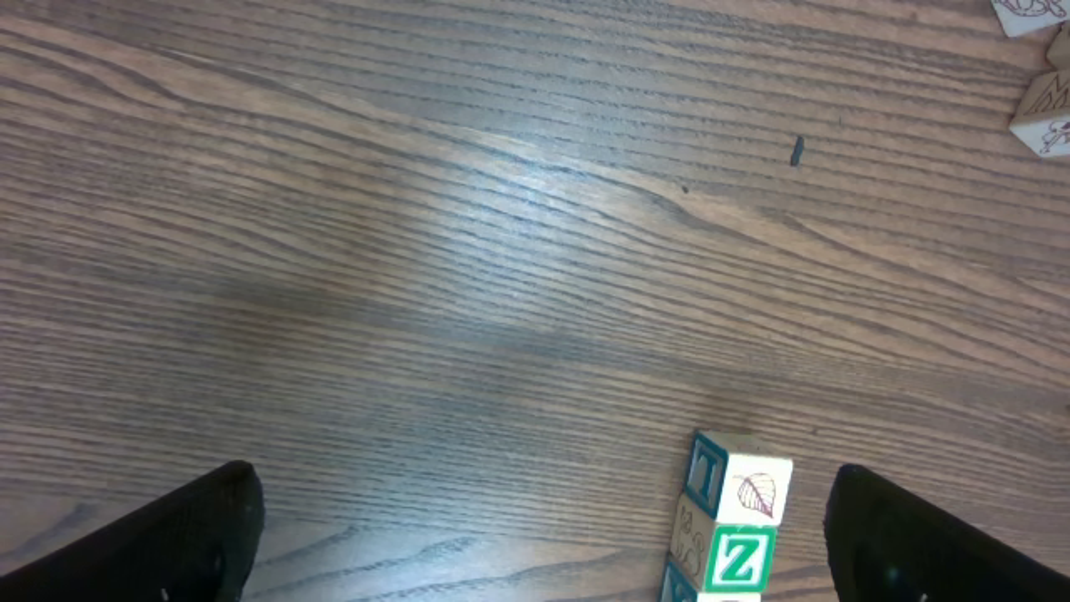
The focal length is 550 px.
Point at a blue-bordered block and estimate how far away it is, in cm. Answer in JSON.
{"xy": [738, 477], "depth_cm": 22.0}
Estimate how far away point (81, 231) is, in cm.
18.5
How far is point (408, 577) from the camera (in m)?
0.226
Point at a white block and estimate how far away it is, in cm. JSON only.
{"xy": [1042, 117], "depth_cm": 25.1}
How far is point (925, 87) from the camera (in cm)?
25.2
